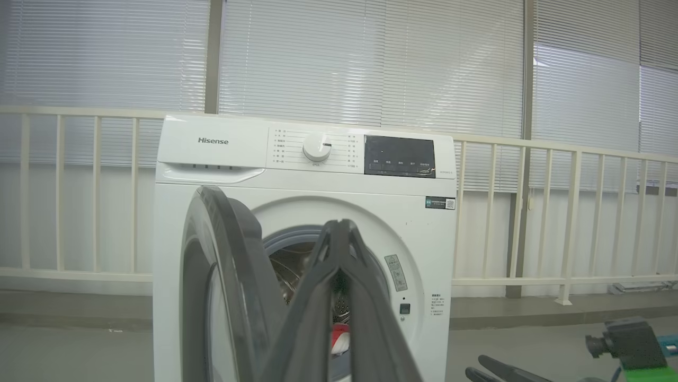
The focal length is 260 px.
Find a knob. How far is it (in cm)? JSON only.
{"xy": [316, 142], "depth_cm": 48.1}
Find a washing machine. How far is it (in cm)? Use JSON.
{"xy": [260, 178], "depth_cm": 47.4}
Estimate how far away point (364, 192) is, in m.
0.499
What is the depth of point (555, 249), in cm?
150.0
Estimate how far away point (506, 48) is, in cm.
136.0
